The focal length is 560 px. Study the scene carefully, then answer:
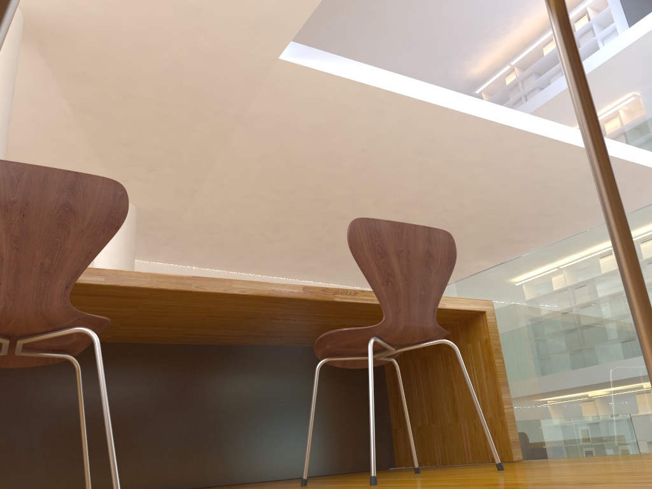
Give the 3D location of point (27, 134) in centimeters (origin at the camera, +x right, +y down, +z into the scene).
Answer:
(-273, -100, 516)

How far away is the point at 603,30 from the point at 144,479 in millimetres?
9605

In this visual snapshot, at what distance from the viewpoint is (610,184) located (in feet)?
1.15

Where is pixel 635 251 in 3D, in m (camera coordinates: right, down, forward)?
(0.19, 0.00, 0.34)

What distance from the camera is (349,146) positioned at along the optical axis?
581 cm

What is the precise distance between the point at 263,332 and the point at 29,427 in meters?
0.88

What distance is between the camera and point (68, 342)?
1.28 m

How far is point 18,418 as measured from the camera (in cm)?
196

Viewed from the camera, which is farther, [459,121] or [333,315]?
[459,121]

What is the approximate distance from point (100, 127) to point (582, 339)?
4541 mm

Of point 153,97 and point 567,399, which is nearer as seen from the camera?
point 567,399

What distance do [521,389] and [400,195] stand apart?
15.6 feet

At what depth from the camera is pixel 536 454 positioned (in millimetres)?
2095

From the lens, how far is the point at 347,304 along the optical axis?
195 cm

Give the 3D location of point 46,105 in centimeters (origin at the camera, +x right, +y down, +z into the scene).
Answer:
(-238, -118, 480)

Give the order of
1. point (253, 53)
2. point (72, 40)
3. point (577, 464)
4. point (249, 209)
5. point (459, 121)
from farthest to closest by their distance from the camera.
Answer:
point (249, 209) > point (459, 121) > point (253, 53) > point (72, 40) > point (577, 464)

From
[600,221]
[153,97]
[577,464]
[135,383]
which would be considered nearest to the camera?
[577,464]

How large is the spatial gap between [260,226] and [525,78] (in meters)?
6.24

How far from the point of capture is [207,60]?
4.53m

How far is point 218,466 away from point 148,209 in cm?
494

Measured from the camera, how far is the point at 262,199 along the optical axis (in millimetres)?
6721

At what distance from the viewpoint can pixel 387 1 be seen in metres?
9.13

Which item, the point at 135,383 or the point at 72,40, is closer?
the point at 135,383
